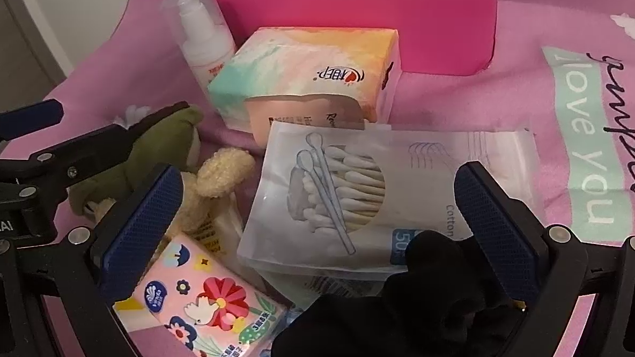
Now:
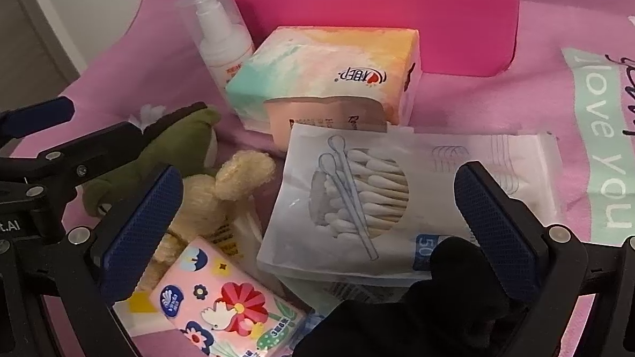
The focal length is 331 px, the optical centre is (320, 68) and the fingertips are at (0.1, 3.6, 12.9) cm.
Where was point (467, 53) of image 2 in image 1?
[447, 52]
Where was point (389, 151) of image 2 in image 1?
[366, 148]
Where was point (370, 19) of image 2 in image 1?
[351, 19]
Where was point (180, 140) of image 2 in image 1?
[166, 139]
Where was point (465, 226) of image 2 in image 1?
[449, 223]
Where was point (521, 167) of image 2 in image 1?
[498, 164]
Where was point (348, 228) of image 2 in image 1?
[326, 222]
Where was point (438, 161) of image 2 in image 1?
[415, 157]
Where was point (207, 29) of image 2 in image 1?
[190, 30]
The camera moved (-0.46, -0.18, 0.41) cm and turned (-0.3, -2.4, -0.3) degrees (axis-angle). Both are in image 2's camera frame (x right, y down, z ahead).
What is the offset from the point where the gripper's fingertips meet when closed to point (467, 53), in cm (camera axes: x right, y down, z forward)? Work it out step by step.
Same point in image 1: (447, 52)
Lens distortion: small
With the camera's turn undone = (447, 52) rotated by (0.3, 2.4, 0.3) degrees = (463, 51)
Shift in x = 463 - 467 = -4 px, too small to triangulate
Depth: about 24.1 cm
Right of the camera: about 11.6 cm
Down from the camera: about -1.1 cm
Offset = (right, down, depth) - fingertips = (11.6, -1.1, 24.1) - (0.1, 3.6, 12.9) = (11.5, -4.7, 11.2) cm
Is that point where the fingertips would close? no
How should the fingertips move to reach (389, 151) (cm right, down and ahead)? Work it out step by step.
Same point in image 1: (366, 148)
Lens distortion: small
With the camera's turn undone = (366, 148) rotated by (0.3, 2.4, 0.3) degrees = (380, 147)
Shift in x = 380 - 389 = -9 px, too small to triangulate
Depth: about 16.3 cm
Right of the camera: about 3.6 cm
Down from the camera: about 4.3 cm
Offset = (right, down, depth) - fingertips = (3.6, 4.3, 16.3) - (0.1, 3.6, 12.9) = (3.5, 0.7, 3.4) cm
Is that point where the fingertips would close? no
